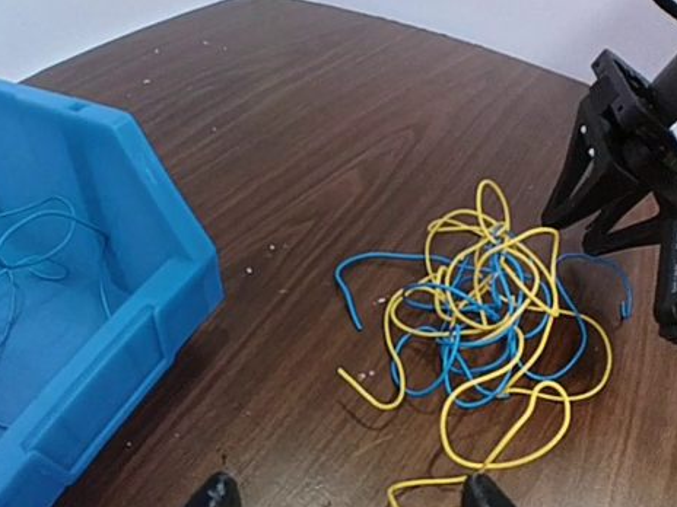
Which of the surface at x=458, y=204 or the surface at x=381, y=482 is the shorter distance from the camera? Answer in a sentence.
For the surface at x=458, y=204 versus the surface at x=381, y=482, closer to the camera is the surface at x=381, y=482.
When you look at this photo, can you tell me which of the two, the surface at x=295, y=421 or the surface at x=275, y=42, is positioned farther away from the camera that took it? Answer in a sentence.
Comparing the surface at x=295, y=421 with the surface at x=275, y=42, the object at greater depth is the surface at x=275, y=42.
Identify whichever of the surface at x=527, y=190 and the surface at x=165, y=296 lies farther from the camera. Answer in a sentence.
Between the surface at x=527, y=190 and the surface at x=165, y=296, the more distant from the lens is the surface at x=527, y=190.
How far is the surface at x=165, y=296 located from the surface at x=295, y=421 (millimeters)? A rough figure will do. Answer in a sentence.
The distance of the surface at x=165, y=296 from the surface at x=295, y=421 is about 79 millimetres.
What's the camera's distance to the surface at x=625, y=163 (millimeters)? A rough figure will do. Answer in a sentence.
In camera coordinates, the surface at x=625, y=163 has a depth of 200 millimetres.
The surface at x=381, y=482 and the surface at x=458, y=204: distance (millimeters)? A rough figure will do. Answer in a sentence.
In the real scene, the surface at x=381, y=482 and the surface at x=458, y=204 are separated by 197 millimetres, point to point.
